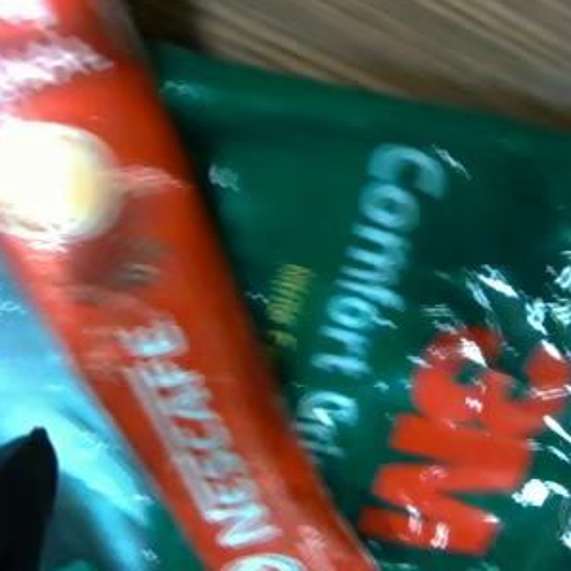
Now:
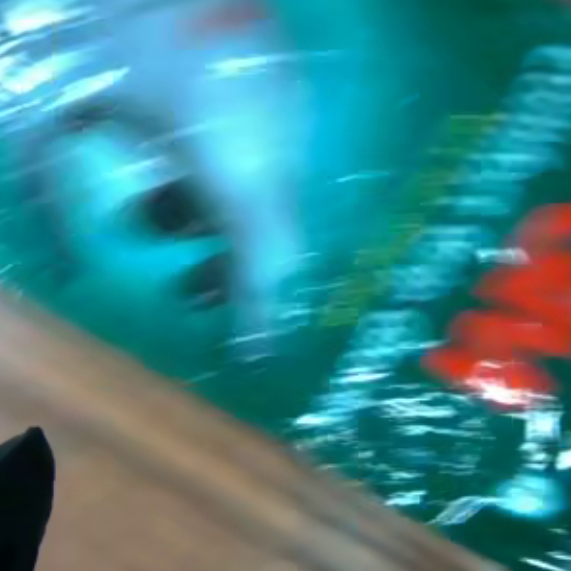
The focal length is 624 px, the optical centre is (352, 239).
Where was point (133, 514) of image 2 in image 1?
out of view
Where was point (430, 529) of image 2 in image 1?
out of view
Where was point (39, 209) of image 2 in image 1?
out of view
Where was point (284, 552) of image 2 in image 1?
out of view
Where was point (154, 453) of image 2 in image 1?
out of view
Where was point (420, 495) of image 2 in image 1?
out of view
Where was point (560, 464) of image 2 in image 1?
out of view
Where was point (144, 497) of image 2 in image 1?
out of view
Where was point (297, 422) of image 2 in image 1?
out of view
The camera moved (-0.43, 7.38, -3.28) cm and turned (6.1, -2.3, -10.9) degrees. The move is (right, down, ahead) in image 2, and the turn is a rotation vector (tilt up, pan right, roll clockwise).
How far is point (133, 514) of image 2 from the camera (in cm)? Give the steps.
In image 1: out of view, so can't triangulate
Estimated depth ≈ 19.0 cm
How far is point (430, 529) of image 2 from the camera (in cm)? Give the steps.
In image 1: out of view, so can't triangulate
Estimated depth ≈ 19.2 cm
